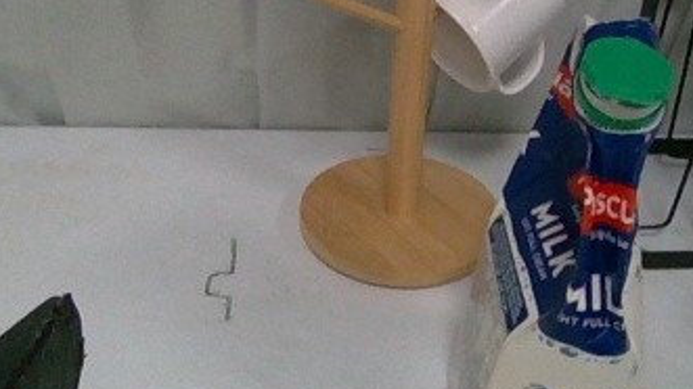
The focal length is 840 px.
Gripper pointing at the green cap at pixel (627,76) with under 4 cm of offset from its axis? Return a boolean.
false
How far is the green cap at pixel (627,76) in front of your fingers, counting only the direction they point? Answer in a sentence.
Moving straight along its axis, the tool tip reaches the level of the green cap at pixel (627,76) after 16.2 cm.
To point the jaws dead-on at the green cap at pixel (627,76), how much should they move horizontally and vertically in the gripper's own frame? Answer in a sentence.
The sideways and vertical offset from the gripper's axis to the green cap at pixel (627,76) is 8.6 cm right and 4.9 cm down.
